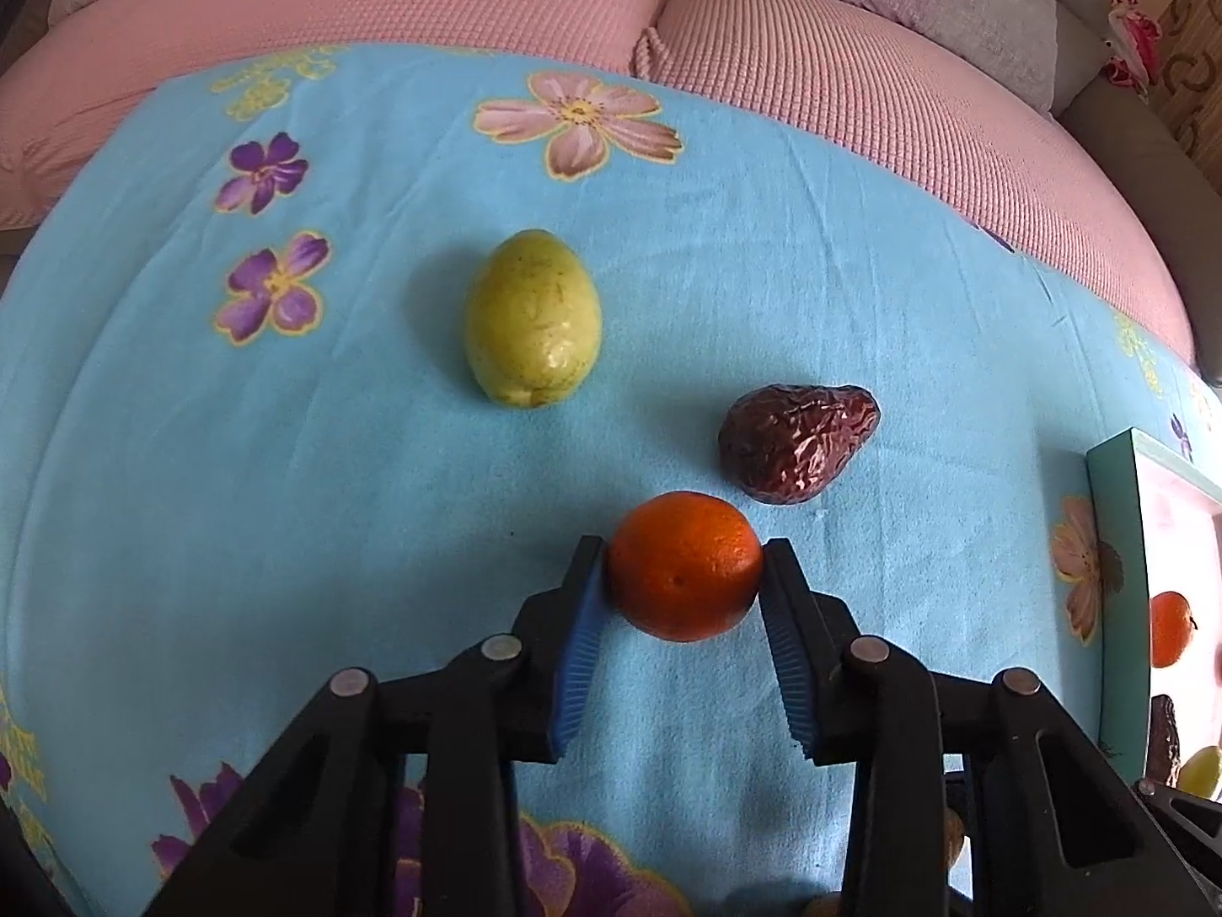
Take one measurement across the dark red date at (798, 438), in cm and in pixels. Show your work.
Physical size ≈ 3.3 cm
Edges: (797, 503), (800, 385)
Apparent size = √((800 − 797)² + (503 − 385)²) = 118 px
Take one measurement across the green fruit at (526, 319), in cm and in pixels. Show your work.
Physical size ≈ 3.6 cm
Edges: (464, 319), (602, 319)
Apparent size = 602 − 464 = 138 px
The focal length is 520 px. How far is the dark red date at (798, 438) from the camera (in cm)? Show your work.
Depth = focal length × physical size / apparent size = 520 × 3.3 / 118 = 14.5 cm
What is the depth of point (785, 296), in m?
0.184
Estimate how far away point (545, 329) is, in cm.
12.3
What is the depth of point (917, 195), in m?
0.254
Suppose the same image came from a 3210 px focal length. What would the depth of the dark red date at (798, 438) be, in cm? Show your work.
Depth = focal length × physical size / apparent size = 3210 × 3.3 / 118 = 89.8 cm
